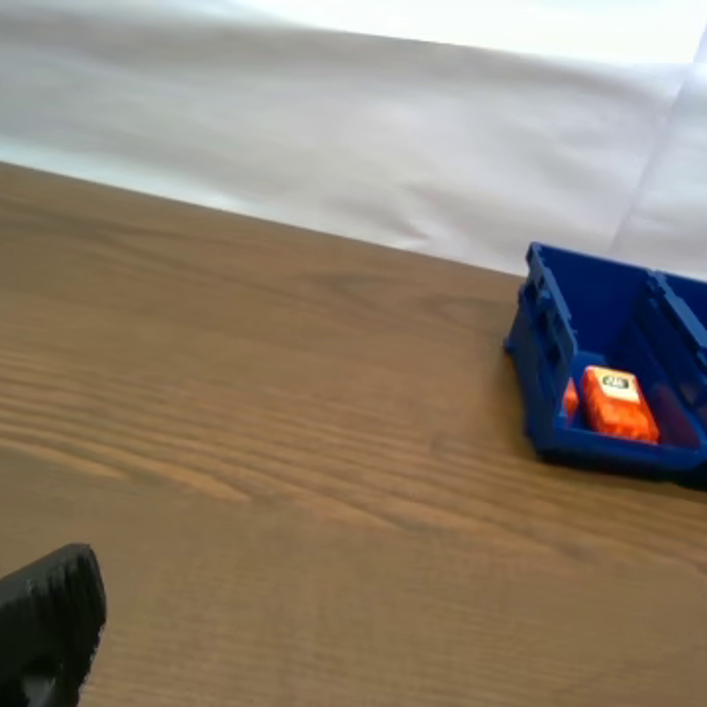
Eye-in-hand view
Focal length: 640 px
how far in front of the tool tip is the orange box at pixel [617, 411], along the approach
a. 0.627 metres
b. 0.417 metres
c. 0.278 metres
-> c. 0.278 metres
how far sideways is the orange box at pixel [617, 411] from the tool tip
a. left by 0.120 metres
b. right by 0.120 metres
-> b. right by 0.120 metres
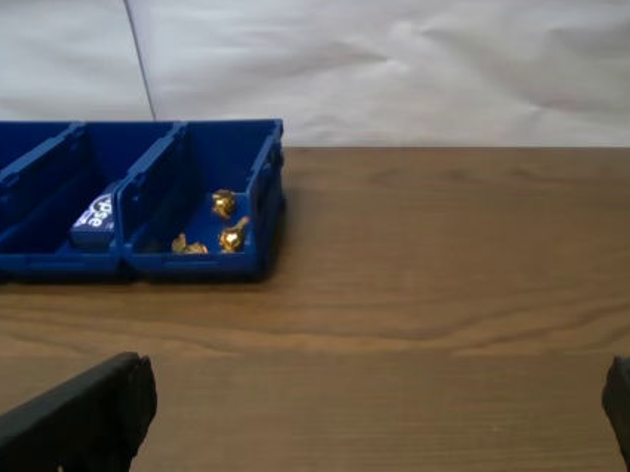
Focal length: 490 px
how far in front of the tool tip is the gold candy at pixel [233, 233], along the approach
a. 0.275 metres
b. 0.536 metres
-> a. 0.275 metres
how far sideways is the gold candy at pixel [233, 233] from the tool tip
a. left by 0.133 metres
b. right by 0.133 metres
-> a. left by 0.133 metres
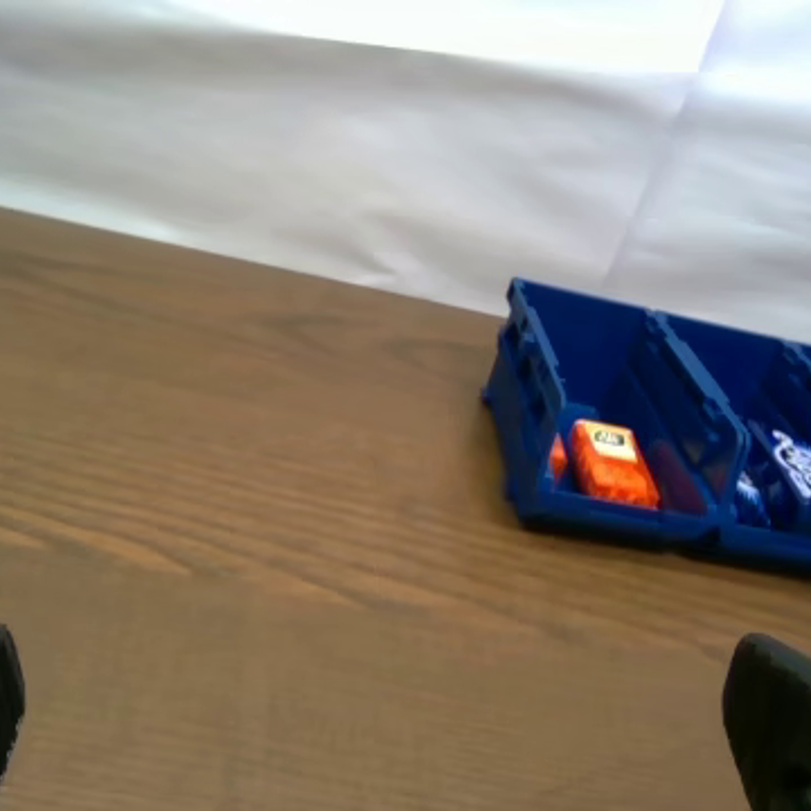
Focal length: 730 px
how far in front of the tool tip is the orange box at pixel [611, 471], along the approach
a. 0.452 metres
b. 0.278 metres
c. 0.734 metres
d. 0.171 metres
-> b. 0.278 metres
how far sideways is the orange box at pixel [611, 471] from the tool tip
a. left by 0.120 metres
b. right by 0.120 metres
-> b. right by 0.120 metres
